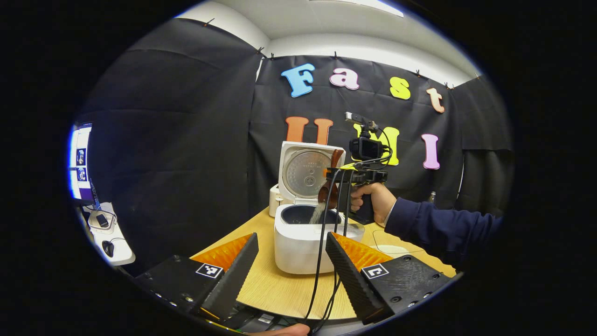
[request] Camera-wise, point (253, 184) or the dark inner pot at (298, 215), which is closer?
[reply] The dark inner pot at (298, 215)
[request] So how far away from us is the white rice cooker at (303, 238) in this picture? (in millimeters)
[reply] Approximately 282mm
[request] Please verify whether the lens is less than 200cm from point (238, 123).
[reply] Yes
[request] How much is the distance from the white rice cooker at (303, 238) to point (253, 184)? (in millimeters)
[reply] Approximately 796mm
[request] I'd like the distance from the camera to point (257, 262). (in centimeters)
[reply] Approximately 36.6cm
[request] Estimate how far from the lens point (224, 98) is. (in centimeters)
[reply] Approximately 72.4cm
